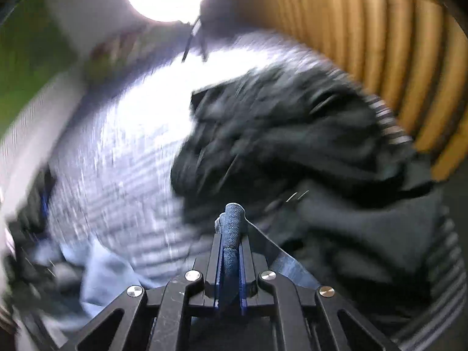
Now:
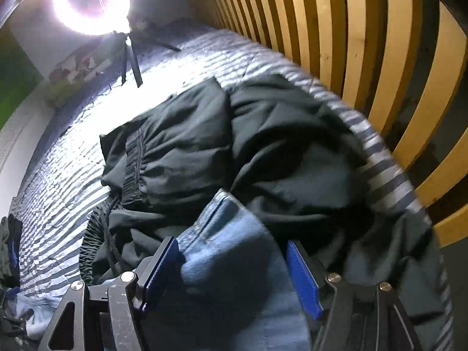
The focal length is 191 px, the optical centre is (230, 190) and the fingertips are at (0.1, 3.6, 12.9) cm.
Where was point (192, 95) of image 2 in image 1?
[276, 69]
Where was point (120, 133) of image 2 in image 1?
[209, 93]
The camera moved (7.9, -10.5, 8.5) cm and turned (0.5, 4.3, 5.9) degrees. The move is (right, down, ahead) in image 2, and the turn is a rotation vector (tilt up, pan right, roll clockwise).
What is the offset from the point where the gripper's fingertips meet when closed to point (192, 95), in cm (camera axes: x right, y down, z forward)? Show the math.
Match in image 1: (276, 69)
Lens distortion: too large to triangulate
Depth: about 19.0 cm
Right of the camera: about -4.2 cm
Down from the camera: about -10.6 cm
From the fingertips = (right, down, depth) - fingertips = (-4.2, -10.6, 19.0) - (0.1, 3.6, 12.9) = (-4.3, -14.2, 6.1) cm
Between the fingers? no
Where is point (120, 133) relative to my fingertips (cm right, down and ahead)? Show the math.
Match in image 1: (209, 93)
Lens distortion: too large to triangulate
Depth: about 21.7 cm
Right of the camera: about -14.7 cm
Down from the camera: about -7.6 cm
From the fingertips = (right, down, depth) - fingertips = (-14.7, -7.6, 21.7) - (0.1, 3.6, 12.9) = (-14.8, -11.2, 8.8) cm
Between the fingers? no
